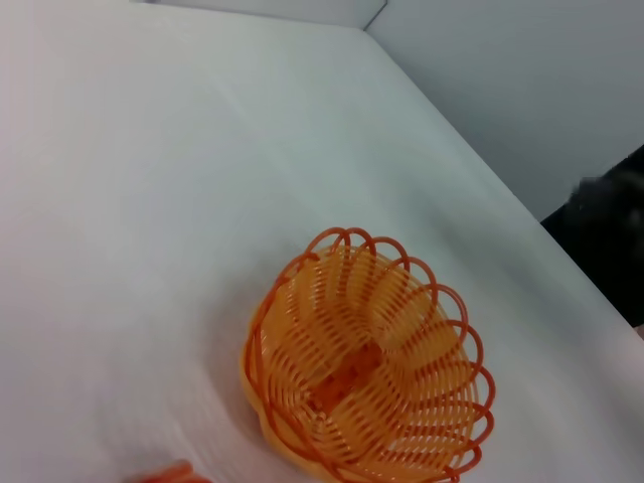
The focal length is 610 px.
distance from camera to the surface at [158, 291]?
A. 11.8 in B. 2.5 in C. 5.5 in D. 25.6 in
A
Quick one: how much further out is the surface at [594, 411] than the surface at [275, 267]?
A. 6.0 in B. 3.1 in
A
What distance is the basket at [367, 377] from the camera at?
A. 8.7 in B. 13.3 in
B
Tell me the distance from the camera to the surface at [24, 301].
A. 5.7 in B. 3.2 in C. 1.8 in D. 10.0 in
D
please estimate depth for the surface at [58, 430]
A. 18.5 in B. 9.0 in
B
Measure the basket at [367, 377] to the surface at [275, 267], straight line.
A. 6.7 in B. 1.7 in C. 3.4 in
C
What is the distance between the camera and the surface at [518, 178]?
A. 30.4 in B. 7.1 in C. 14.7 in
A
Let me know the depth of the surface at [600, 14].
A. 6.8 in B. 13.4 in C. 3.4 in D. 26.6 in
D
